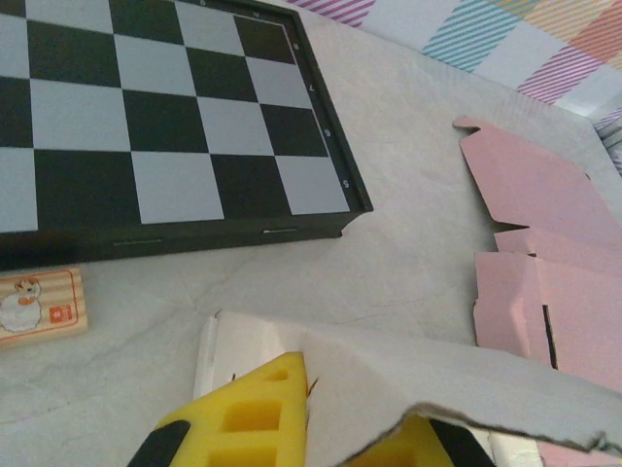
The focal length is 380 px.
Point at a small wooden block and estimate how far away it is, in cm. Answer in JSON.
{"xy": [42, 304], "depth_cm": 16.6}
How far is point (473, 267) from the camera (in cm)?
32.8
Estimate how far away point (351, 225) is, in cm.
28.6
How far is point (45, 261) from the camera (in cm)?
17.6
